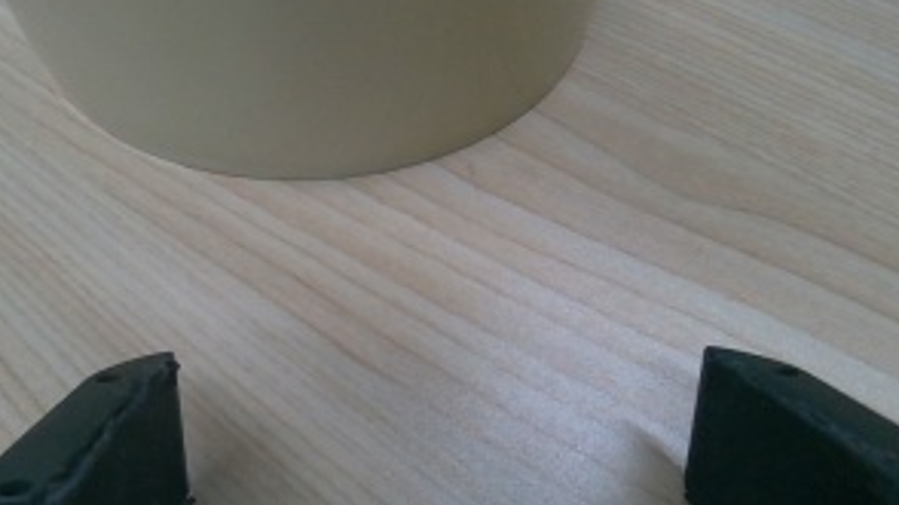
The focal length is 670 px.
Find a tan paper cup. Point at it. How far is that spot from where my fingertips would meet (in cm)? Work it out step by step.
Where the fingertips would meet: pixel (433, 378), depth ≈ 11.2 cm
Tan paper cup: pixel (279, 74), depth ≈ 11.2 cm
Forward = object depth − fingertip depth = 11.2 − 11.2 = 0.0 cm
Right of the fingertips ≈ -2.6 cm
Down from the fingertips ≈ -5.1 cm
Distance = √(forward² + right² + down²) = √(0.0² + (-2.6)² + (-5.1)²) = 5.7 cm
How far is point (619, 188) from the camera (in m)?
0.131
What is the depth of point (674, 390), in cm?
11.0
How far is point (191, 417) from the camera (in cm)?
10.8
